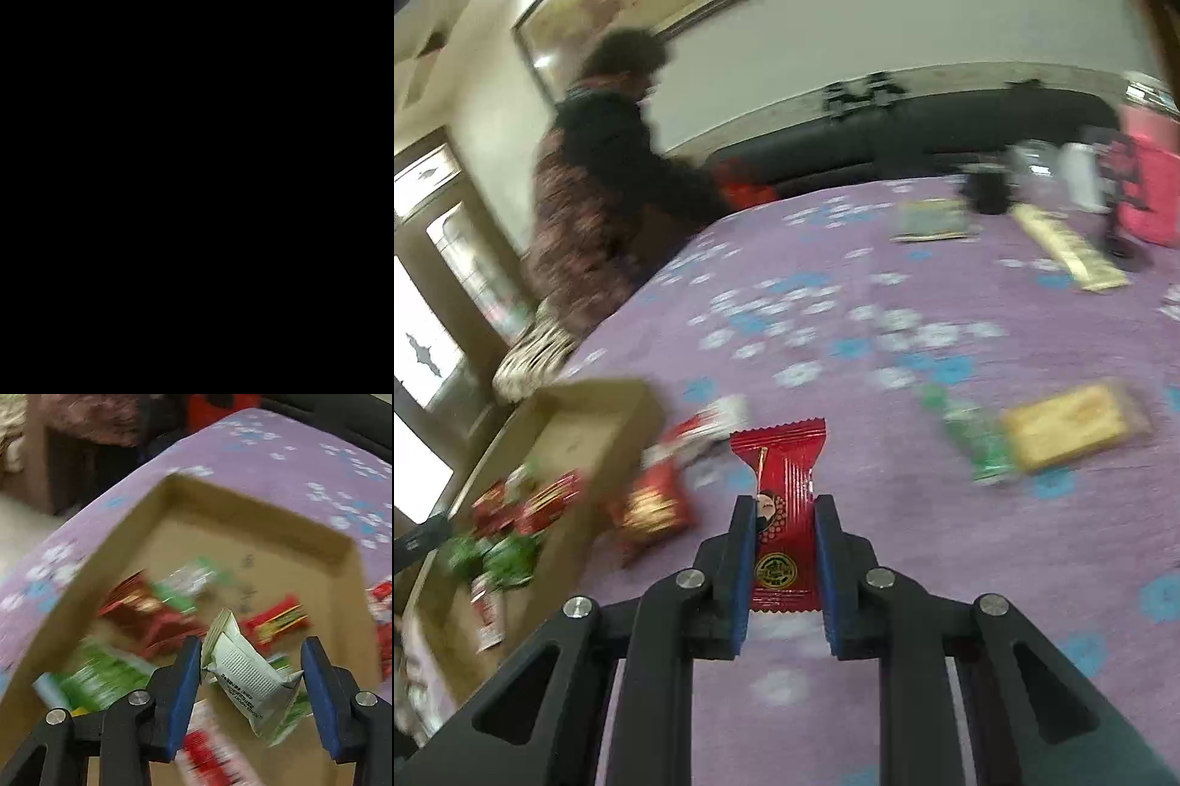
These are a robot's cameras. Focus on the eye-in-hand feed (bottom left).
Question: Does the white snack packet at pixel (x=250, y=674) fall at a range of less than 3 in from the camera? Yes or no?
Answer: No.

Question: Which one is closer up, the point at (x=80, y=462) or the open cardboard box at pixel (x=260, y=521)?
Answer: The open cardboard box at pixel (x=260, y=521).

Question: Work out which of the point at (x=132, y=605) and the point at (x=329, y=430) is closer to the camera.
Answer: The point at (x=132, y=605).

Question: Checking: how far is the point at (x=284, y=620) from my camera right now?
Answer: 7.9 in.

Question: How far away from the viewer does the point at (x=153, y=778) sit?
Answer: 5.4 in.

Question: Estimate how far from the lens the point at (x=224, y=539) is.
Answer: 10.7 in.

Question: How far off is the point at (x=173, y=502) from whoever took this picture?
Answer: 11.2 in.

